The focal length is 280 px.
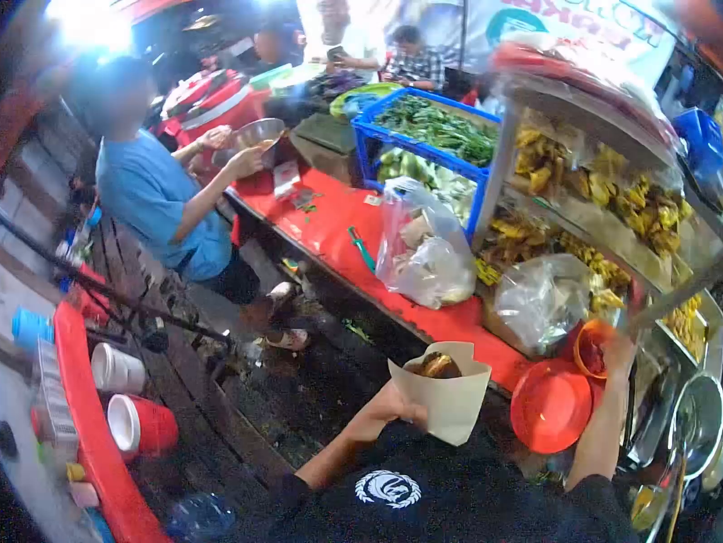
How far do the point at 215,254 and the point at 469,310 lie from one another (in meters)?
0.893

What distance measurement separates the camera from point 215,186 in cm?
75.5

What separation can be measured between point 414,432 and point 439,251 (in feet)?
1.091

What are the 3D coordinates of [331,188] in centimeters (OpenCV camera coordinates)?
(-10.2, -27.6, 89.4)

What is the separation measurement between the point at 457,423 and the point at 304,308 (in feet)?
4.592

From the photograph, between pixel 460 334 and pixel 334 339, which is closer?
pixel 460 334

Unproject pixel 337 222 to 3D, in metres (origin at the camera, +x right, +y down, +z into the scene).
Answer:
(-0.072, -0.148, 0.833)

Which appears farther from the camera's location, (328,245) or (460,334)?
(328,245)

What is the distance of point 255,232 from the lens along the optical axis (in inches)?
68.67

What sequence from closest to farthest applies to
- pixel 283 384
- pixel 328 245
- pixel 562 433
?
pixel 562 433, pixel 328 245, pixel 283 384

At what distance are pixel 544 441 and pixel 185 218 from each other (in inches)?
45.14

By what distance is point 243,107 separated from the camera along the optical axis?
103.5 cm

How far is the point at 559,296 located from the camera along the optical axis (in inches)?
20.39

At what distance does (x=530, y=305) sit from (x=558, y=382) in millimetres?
236

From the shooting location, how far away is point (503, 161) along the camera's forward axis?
435 mm

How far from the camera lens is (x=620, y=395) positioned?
1.057ft

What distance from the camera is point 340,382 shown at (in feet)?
5.141

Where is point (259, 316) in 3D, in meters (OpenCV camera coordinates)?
(-0.651, 0.276, 1.664)

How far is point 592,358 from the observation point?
1.574ft

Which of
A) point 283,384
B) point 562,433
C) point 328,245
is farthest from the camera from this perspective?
point 283,384

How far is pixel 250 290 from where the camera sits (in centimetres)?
170.4

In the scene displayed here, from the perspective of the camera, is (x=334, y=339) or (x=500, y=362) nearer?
(x=500, y=362)

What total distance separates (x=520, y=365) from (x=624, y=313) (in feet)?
1.290
